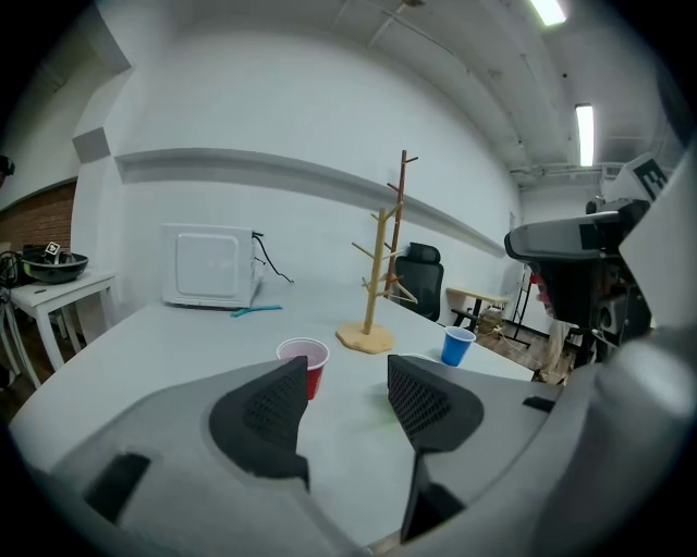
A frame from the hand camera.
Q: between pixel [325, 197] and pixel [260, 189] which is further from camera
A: pixel [325, 197]
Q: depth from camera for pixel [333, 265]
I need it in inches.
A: 46.7 inches
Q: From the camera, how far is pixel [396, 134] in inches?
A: 41.5 inches
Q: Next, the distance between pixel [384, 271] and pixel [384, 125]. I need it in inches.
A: 47.5 inches
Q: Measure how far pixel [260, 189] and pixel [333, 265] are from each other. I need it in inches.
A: 28.1 inches
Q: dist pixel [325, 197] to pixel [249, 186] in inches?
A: 19.8 inches
